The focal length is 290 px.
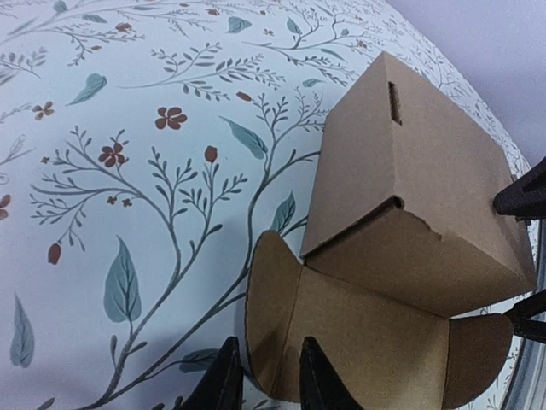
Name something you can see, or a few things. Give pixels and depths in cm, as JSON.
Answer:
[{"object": "flowered table cloth", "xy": [128, 171], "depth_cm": 11.6}, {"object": "paper box", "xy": [409, 171], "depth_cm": 8.9}]

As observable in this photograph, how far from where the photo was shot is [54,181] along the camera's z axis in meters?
0.10

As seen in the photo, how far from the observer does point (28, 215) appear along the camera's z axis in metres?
0.09

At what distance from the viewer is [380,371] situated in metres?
0.11

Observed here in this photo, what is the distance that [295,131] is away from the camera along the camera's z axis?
0.543 feet

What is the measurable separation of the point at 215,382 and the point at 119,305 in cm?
4.9

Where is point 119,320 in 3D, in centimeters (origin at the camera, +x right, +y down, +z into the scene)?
(-5.4, 4.3, 8.8)

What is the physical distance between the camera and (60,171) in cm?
10.3

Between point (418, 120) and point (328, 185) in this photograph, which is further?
point (328, 185)

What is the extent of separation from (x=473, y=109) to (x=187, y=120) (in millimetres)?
426

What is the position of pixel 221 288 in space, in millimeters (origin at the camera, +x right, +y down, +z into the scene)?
(-19, 34, 108)

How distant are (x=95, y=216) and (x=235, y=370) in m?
0.08

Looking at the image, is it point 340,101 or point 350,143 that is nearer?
point 350,143

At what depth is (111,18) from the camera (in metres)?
0.16

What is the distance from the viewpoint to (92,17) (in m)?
0.15

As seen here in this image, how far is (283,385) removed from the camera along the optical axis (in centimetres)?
9.7

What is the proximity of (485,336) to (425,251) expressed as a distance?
0.08m
